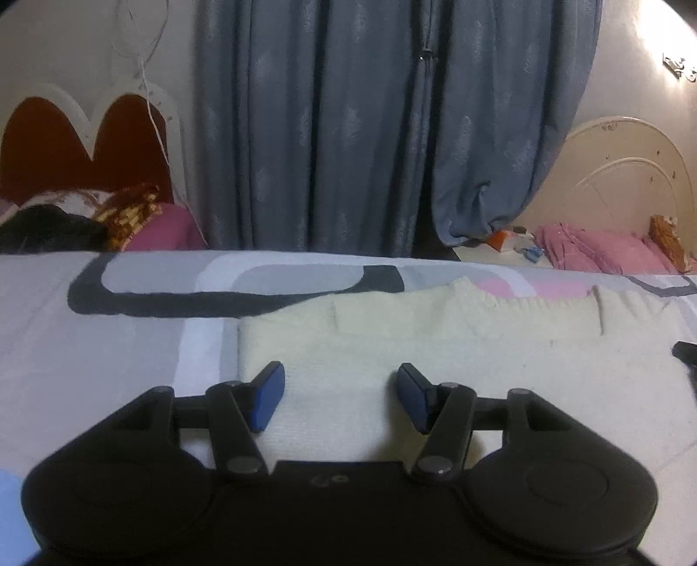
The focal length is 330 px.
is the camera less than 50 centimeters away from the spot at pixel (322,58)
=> No.
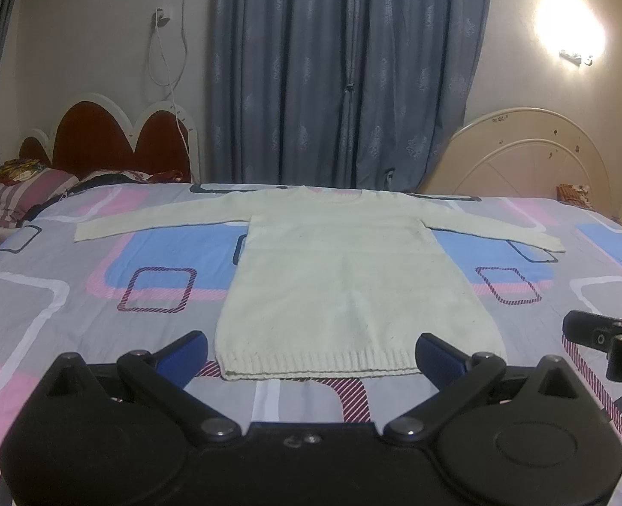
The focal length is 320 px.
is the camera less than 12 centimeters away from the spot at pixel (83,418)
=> Yes.
